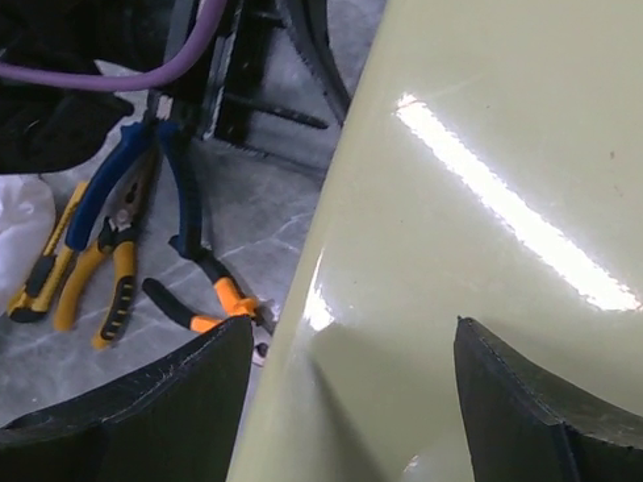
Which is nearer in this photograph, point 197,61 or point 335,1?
point 197,61

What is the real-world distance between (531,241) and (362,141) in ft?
0.209

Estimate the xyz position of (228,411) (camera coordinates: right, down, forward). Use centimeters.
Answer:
(-2.2, 4.1, 12.5)

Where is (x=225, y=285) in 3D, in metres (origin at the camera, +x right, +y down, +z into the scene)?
(-0.067, 0.032, 0.374)

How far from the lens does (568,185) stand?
145 mm

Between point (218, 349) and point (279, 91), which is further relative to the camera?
point (279, 91)

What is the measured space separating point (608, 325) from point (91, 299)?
397 mm

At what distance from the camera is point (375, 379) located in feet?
0.519

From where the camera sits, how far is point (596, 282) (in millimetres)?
137

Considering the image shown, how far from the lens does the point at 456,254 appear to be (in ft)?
0.511

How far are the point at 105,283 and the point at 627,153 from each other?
0.392m

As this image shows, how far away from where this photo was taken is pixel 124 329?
41.7 cm

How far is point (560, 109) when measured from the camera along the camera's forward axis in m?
0.150

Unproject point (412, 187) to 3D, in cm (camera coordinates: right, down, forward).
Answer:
(2.9, -1.7, 16.5)

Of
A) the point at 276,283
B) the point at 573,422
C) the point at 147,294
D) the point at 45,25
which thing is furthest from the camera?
the point at 147,294

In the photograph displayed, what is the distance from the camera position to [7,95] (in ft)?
0.898

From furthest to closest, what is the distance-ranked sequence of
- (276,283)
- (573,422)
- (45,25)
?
(276,283) → (45,25) → (573,422)

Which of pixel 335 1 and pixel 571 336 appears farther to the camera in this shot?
pixel 335 1

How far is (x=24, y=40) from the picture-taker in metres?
0.260

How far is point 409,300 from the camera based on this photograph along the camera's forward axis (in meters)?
0.159

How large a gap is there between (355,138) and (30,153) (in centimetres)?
21.5

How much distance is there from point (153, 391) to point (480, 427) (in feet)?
0.222

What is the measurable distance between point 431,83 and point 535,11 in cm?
3.8
